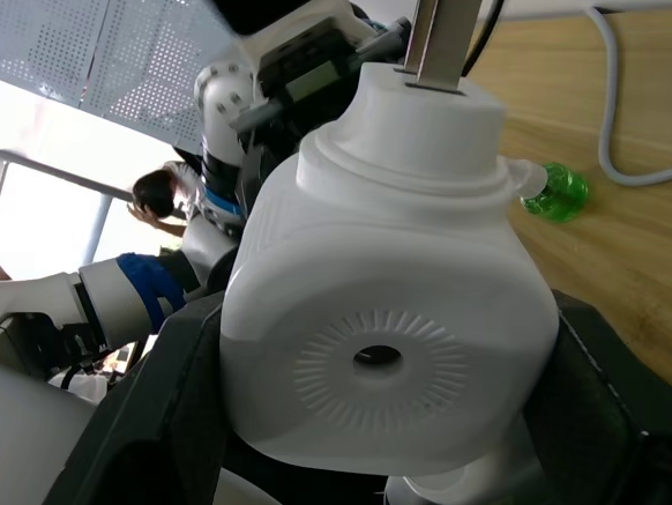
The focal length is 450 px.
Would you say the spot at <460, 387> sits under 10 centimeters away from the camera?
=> yep
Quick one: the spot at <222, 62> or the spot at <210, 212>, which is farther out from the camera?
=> the spot at <210, 212>
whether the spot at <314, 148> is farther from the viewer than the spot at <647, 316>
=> nope
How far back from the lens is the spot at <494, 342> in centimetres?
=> about 7 centimeters
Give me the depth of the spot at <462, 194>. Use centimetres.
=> about 7 centimeters
